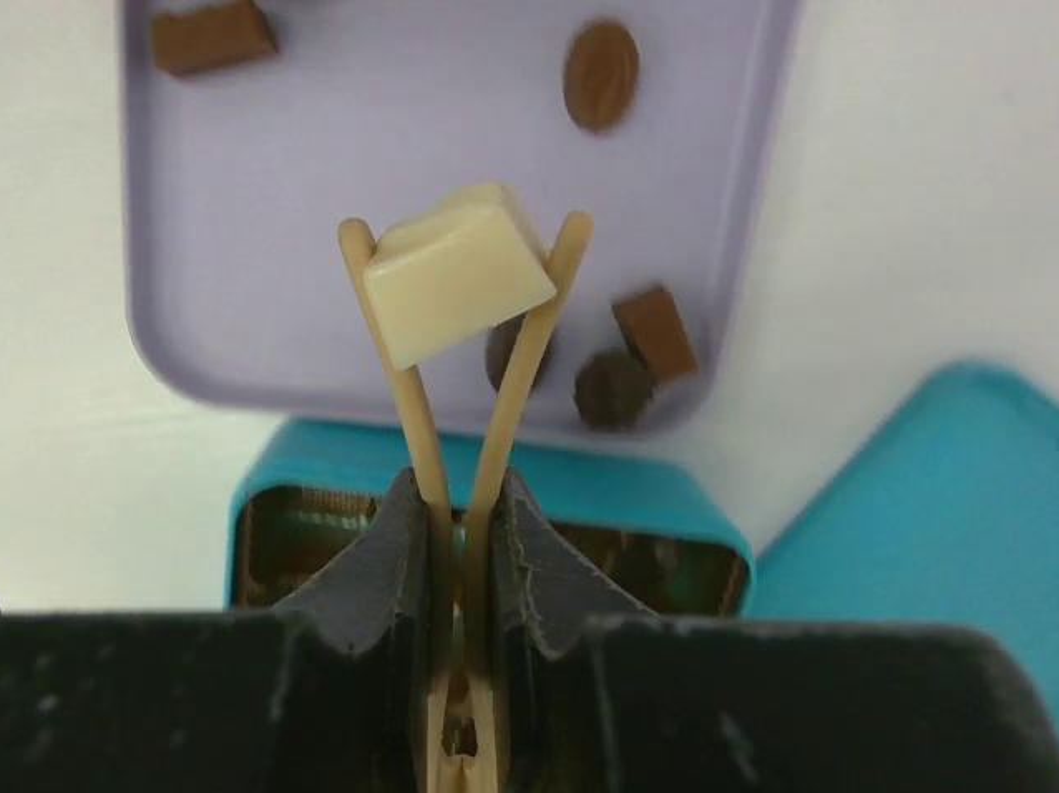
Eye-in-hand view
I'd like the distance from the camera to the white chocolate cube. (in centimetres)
10.0
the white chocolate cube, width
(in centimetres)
2.5
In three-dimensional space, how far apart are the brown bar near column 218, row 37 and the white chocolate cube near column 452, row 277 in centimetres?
17.4
